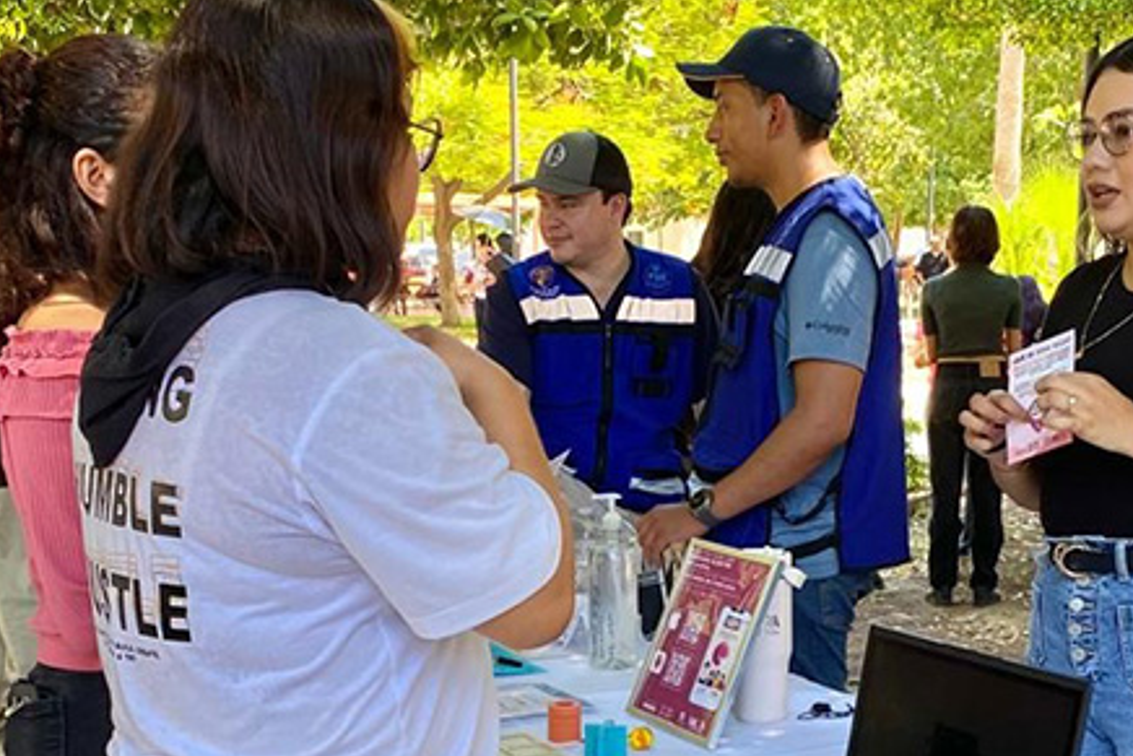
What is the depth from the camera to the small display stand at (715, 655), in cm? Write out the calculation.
Opposite edges: (738, 549), (669, 732)
Actual size across the line of sight ≈ 31.4 cm
Size in the image = √((738 - 669)² + (732 - 549)²) = 196 px
Focal length ≈ 1590 px
Depth = focal length · actual size / size in the image = 1590 · 31.4 / 196 = 254.7 cm
